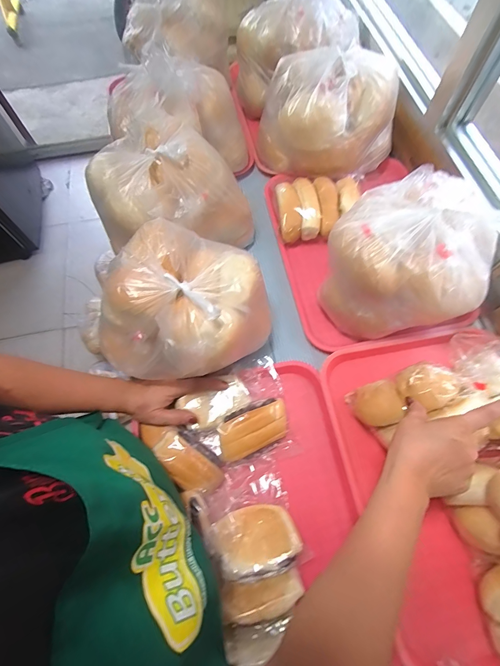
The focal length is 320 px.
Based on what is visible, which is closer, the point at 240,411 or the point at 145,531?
the point at 145,531

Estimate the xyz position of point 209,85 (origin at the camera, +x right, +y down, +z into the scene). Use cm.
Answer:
(-7.3, -44.2, 58.0)

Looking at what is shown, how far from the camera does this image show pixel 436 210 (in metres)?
0.43

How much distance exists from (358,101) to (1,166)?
191.2 centimetres

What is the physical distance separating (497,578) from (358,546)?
21.3cm

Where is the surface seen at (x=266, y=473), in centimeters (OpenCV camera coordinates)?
(2.5, 20.6, 47.5)

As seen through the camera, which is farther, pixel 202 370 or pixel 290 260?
pixel 290 260

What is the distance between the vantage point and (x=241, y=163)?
0.69 metres

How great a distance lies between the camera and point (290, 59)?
599mm

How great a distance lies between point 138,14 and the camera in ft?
2.21

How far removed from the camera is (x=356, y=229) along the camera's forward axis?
17.90 inches

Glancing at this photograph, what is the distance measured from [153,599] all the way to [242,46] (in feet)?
3.06

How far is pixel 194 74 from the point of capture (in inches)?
23.41

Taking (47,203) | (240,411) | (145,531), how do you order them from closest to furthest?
(145,531), (240,411), (47,203)

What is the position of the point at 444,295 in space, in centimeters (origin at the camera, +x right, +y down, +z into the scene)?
(25.8, -4.9, 43.1)

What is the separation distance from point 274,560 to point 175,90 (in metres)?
0.72

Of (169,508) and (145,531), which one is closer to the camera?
(145,531)

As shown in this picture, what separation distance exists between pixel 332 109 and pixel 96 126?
6.203ft

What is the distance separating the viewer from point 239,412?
0.48m

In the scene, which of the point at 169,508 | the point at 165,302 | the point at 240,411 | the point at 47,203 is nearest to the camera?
the point at 169,508

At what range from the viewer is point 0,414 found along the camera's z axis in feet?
0.83

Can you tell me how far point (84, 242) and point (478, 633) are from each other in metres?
1.76

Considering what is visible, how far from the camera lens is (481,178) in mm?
538
